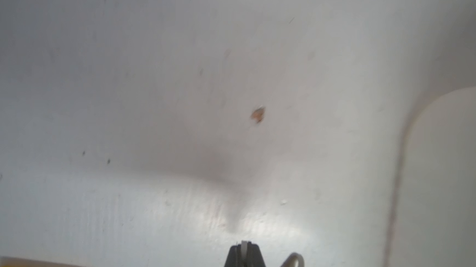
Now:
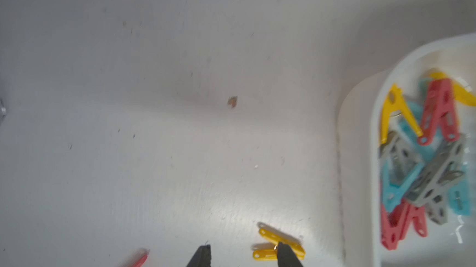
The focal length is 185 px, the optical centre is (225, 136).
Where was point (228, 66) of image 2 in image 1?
[254, 63]
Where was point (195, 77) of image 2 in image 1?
[204, 78]
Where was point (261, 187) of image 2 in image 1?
[289, 229]
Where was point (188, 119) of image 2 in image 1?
[193, 140]
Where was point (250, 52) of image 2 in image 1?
[286, 44]
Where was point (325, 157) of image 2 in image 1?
[368, 188]
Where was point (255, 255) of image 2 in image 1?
out of view
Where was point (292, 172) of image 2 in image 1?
[328, 208]
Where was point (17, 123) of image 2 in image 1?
out of view
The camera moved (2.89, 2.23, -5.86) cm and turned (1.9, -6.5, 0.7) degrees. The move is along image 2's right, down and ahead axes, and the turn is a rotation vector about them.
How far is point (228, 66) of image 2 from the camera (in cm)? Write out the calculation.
Match in image 1: (254, 63)
Lens distortion: small
With the camera's turn undone = (254, 63) rotated by (-1.9, 6.5, -0.7) degrees = (275, 68)
Parallax in x = 275 - 228 = 47 px
Pixels from centre = 275 - 225 = 50 px
Depth = (focal length * move right - pixels from centre * move ahead) / parallax = (185 * 2.89 - 50 * (-5.86)) / 47 = (534.65 - (-293)) / 47 = 827.65 / 47 = 17.6 cm
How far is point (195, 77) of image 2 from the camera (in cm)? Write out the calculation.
Match in image 1: (204, 78)
Lens distortion: small
With the camera's turn undone = (204, 78) rotated by (-1.9, 6.5, -0.7) degrees = (225, 85)
Parallax in x = 225 - 195 = 30 px
Pixels from centre = 225 - 225 = 0 px
Depth = (focal length * move right - pixels from centre * move ahead) / parallax = (185 * 2.89 - 0 * (-5.86)) / 30 = (534.65 - 0) / 30 = 534.65 / 30 = 17.8 cm
